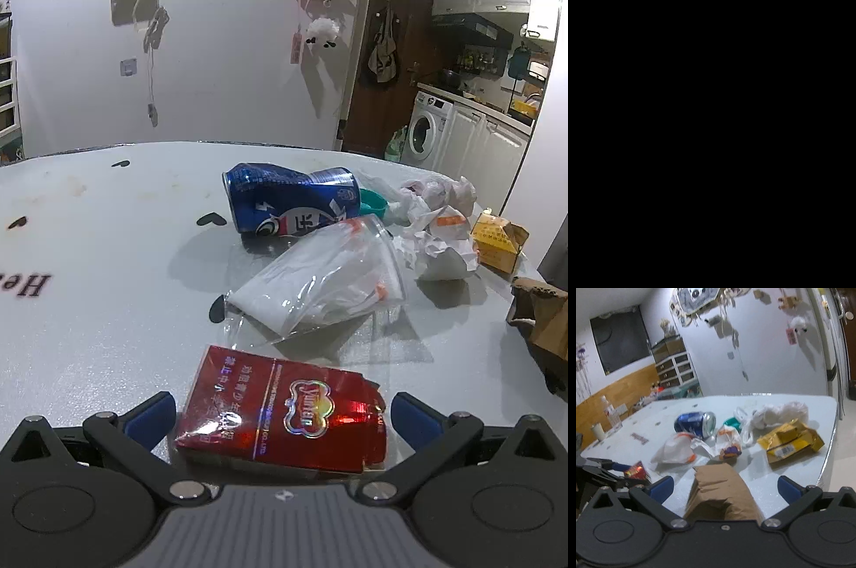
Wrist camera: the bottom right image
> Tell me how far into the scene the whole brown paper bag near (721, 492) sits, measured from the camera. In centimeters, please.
The depth is 14.1 cm.
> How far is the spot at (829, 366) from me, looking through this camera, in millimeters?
The depth is 715 mm.
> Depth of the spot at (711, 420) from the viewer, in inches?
Roughly 14.4 in.
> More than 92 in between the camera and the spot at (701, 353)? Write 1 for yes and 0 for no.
0
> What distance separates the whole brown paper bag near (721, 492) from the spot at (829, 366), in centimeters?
96.7 cm or so.
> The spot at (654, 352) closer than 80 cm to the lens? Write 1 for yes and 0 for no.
0
